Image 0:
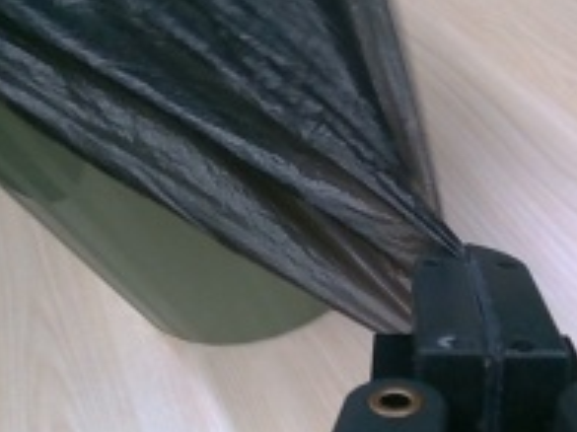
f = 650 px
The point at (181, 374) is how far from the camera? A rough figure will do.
13 inches or so.

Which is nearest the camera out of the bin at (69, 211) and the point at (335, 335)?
The bin at (69, 211), I think.

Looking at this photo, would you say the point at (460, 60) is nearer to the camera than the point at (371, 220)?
No.

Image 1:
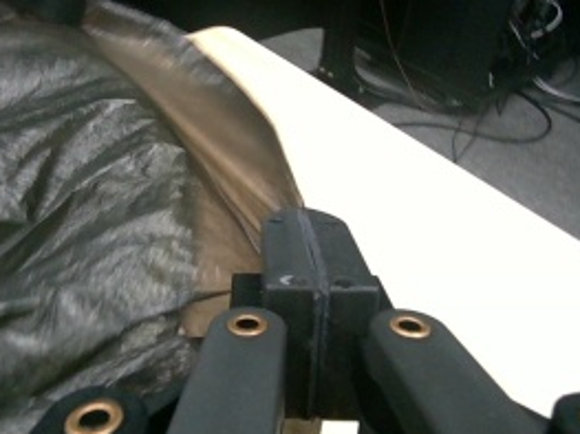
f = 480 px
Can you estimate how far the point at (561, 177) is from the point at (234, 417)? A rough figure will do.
About 66 inches, straight-line.

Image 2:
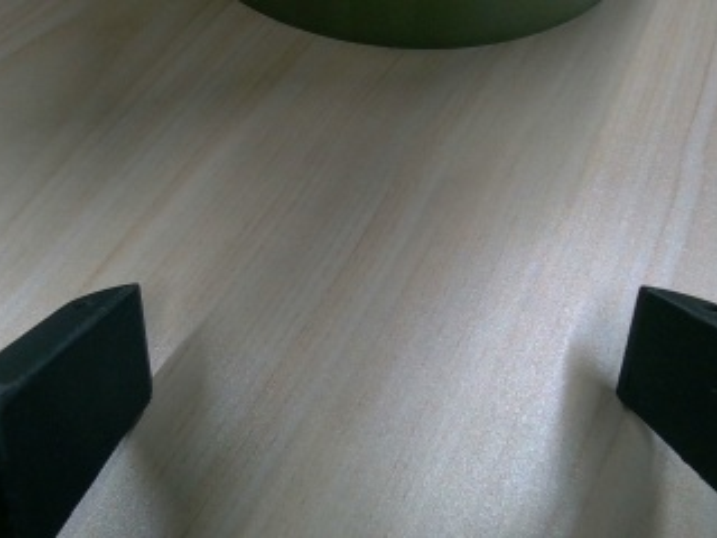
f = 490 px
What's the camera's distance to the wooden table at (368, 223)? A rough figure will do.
It's roughly 5 inches from the lens.

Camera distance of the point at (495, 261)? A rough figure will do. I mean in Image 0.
Close to 4 inches.

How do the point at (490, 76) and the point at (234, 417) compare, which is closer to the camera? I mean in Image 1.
The point at (234, 417), I think.

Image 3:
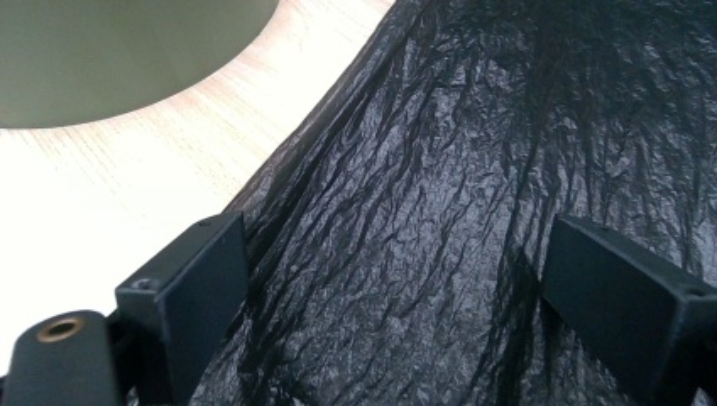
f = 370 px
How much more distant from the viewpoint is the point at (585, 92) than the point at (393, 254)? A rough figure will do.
Something like 1 inch.

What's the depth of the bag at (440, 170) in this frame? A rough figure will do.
It's roughly 5 inches from the lens.

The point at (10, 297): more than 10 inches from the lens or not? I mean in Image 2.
No.

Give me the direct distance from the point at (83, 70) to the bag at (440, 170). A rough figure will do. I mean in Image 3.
~5 inches

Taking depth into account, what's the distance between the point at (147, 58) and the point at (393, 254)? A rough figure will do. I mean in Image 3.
Approximately 4 inches.

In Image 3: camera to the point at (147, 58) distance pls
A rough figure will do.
It's about 5 inches away.

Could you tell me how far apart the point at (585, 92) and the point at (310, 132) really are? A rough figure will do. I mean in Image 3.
Close to 4 inches.

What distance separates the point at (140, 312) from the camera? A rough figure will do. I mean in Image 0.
Looks like 13 inches.

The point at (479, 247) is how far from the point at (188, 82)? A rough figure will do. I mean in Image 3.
roughly 5 inches

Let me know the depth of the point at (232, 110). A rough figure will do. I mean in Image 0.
Depth: 7 inches.

